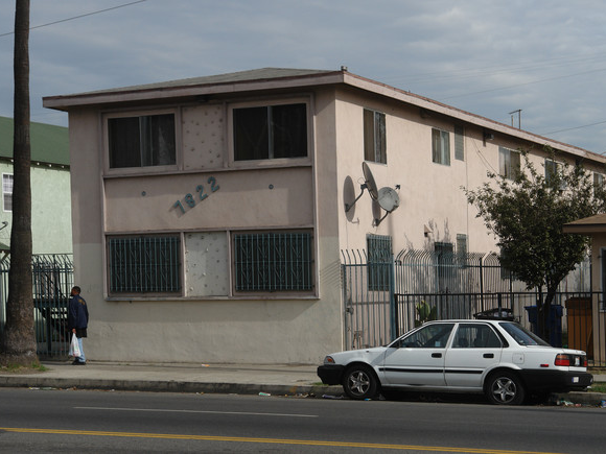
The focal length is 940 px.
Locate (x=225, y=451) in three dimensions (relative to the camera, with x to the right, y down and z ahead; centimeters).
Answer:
(-82, 237, 992)

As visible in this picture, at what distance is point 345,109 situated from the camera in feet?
68.6

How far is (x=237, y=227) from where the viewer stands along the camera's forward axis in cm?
2132

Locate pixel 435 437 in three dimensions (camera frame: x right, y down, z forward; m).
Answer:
(1.51, 2.41, 10.75)

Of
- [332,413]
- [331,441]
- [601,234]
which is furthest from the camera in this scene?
[601,234]

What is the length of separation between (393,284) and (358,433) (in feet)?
31.1

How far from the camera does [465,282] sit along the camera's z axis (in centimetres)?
2523

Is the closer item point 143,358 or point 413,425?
point 413,425

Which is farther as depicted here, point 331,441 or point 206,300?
point 206,300

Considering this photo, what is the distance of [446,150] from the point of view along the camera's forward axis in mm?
26110

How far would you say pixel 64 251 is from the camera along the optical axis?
1473 inches

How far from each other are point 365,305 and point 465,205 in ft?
24.0

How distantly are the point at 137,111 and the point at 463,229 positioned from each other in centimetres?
1014

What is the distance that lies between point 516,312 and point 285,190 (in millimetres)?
10108

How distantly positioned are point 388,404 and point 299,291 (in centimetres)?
637

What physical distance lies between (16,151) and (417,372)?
389 inches

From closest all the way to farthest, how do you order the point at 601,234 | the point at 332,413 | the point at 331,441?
the point at 331,441
the point at 332,413
the point at 601,234

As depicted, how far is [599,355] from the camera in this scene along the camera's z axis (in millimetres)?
19273

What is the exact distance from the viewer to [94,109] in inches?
890

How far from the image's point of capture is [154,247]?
2211cm

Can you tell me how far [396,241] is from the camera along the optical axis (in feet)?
76.0

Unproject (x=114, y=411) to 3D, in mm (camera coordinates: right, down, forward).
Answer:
(-2722, 2669, 13581)
